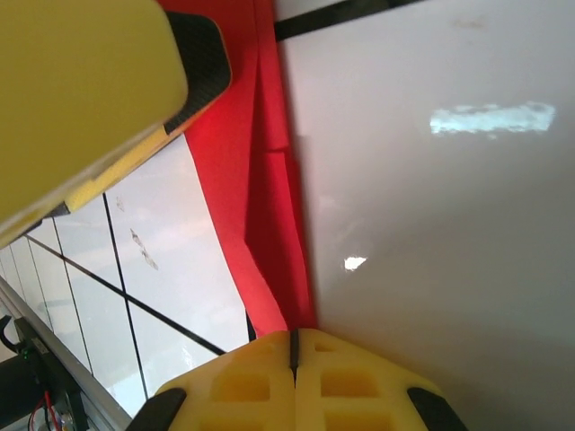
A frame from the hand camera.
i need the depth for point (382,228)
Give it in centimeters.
7.4 centimeters

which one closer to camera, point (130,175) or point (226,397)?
Point (226,397)

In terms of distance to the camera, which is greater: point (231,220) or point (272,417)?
Point (231,220)

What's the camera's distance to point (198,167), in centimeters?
10.4 centimeters

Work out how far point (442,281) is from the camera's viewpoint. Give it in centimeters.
6.8 centimeters

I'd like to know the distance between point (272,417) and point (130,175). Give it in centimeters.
11.9 centimeters

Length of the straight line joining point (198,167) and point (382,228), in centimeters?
5.8 centimeters

